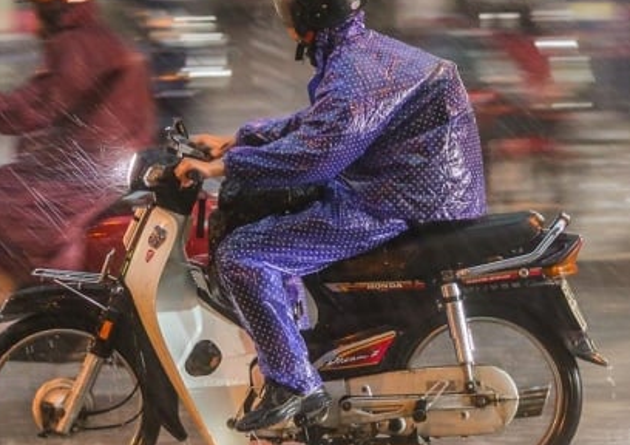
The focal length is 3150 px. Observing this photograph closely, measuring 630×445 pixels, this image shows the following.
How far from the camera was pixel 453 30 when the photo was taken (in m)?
16.5

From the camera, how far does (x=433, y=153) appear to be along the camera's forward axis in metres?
9.49

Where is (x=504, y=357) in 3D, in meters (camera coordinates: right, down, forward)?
(0.60, 0.43, 9.95)

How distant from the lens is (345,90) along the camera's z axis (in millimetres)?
9238

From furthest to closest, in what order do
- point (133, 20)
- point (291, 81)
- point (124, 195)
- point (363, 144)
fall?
point (291, 81) > point (133, 20) > point (124, 195) > point (363, 144)

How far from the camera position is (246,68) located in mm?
23683

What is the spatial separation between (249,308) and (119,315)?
589 millimetres

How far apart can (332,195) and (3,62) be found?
38.2 feet

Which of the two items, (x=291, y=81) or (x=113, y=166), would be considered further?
(x=291, y=81)

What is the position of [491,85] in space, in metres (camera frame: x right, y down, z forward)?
(0.90, -0.70, 16.12)

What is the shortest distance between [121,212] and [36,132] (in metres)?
0.49

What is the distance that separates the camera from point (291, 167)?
927 cm

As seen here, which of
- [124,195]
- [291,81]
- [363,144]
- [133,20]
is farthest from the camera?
[291,81]

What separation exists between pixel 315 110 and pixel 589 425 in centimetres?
273

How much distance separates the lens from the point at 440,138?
9474mm

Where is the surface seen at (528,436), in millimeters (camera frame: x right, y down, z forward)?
(686, 687, 10136)

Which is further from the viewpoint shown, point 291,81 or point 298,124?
point 291,81

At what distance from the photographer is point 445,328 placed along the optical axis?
9821mm

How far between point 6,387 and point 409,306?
134cm

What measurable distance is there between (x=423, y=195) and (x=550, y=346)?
705 millimetres

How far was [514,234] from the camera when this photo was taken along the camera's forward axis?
9607mm

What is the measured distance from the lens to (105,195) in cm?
1230
